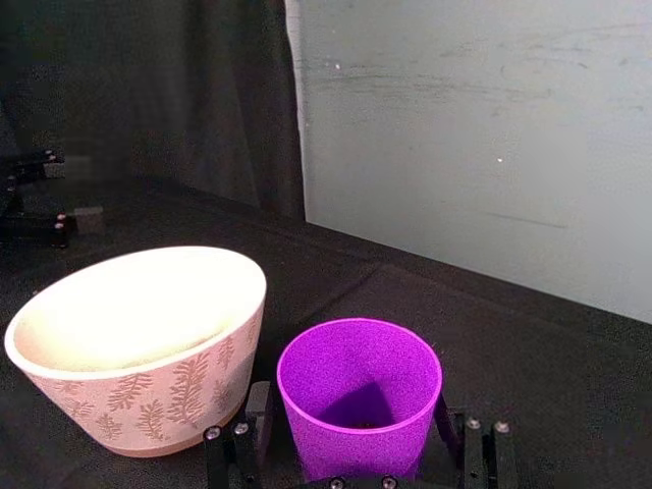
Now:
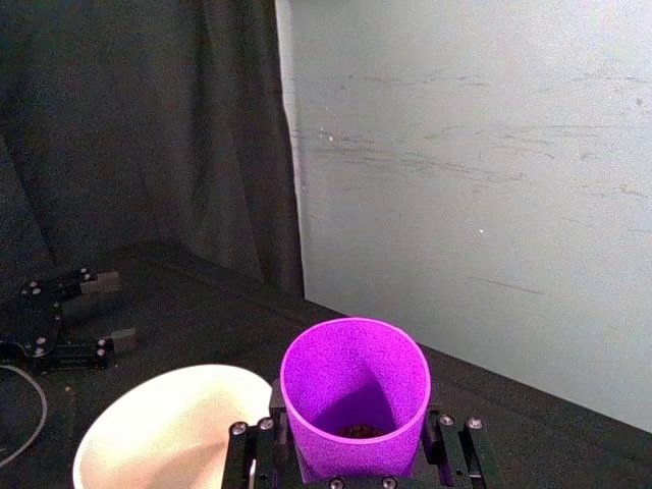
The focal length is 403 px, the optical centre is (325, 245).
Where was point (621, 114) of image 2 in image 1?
out of view
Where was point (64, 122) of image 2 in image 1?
[45, 35]
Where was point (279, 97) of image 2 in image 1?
[282, 19]
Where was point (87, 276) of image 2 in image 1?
[52, 157]
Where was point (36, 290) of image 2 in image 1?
out of view
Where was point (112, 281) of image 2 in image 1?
[82, 167]
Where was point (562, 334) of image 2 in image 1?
[586, 273]
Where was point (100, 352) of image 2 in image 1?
[58, 226]
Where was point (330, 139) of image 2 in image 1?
[337, 66]
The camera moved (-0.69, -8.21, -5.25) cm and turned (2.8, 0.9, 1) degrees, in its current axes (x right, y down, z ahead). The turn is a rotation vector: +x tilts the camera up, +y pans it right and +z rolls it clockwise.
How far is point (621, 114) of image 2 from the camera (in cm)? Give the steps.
In image 1: out of view, so can't triangulate
Depth by eye ≈ 51.5 cm
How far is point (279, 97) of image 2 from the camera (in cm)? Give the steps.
In image 1: (282, 19)
Lens distortion: small
With the camera's turn undone = (282, 19) rotated by (-2.8, -0.9, -1) degrees = (273, 45)
Shift in y = 45 - 97 = -52 px
Pixels from centre = 45 - 245 = -200 px
Depth = (focal length × move down - pixels from centre × move ahead) / shift = (403 × (-8.21) - (-200) × (-5.25)) / (-52) = (-3308.63 - 1050) / (-52) = -4358.63 / (-52) = 83.8 cm
